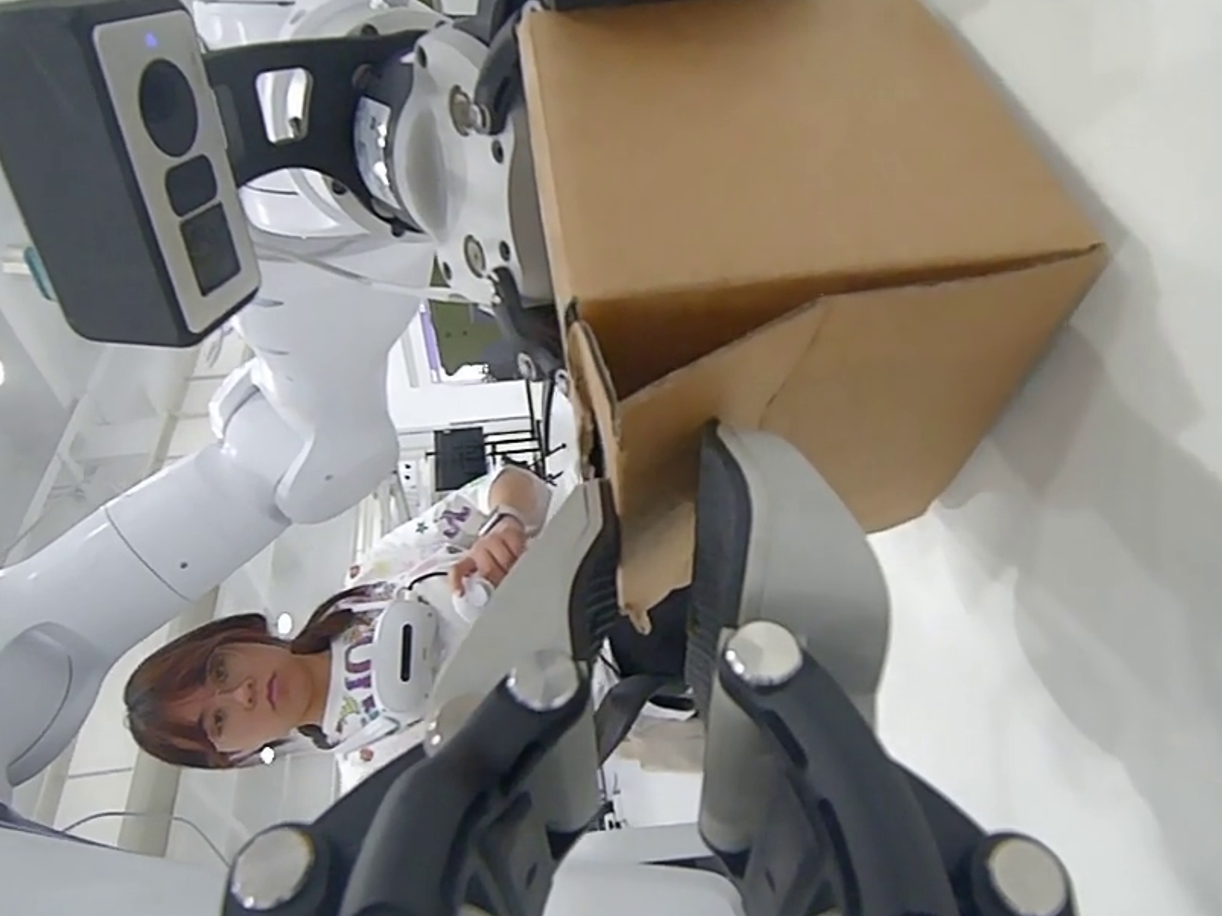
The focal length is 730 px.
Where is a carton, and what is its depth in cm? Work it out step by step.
Pixel: (793, 197)
Edges: (568, 318), (1097, 226)
Span in the image = sqrt((1097 - 568)^2 + (318 - 226)^2) = 537 px
Actual span: about 8.2 cm
Depth = focal length * actual span / span in the image = 730 * 8.2 / 537 = 11.1 cm
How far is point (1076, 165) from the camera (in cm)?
11.6
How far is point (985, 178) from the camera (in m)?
0.112
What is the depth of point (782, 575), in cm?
9.1
